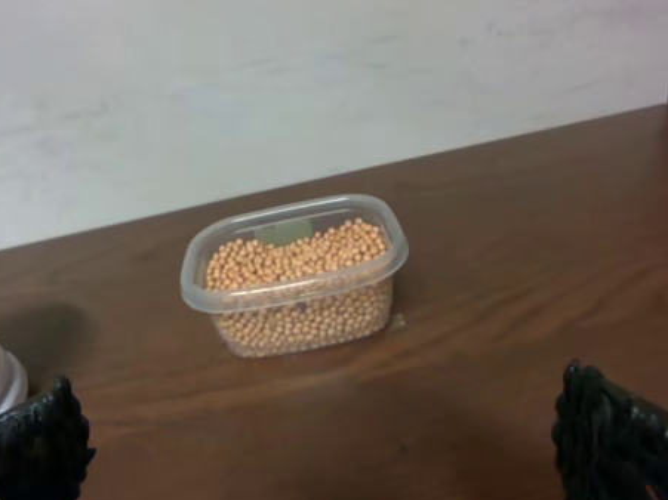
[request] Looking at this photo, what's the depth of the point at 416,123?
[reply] Maybe 24.3 in.
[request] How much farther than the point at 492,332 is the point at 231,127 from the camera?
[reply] 8.9 in farther.
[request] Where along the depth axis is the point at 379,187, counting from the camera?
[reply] The depth is 22.7 in.
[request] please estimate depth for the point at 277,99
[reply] 22.4 in or so.
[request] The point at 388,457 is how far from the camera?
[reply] The camera is 10.7 in from the point at 388,457.
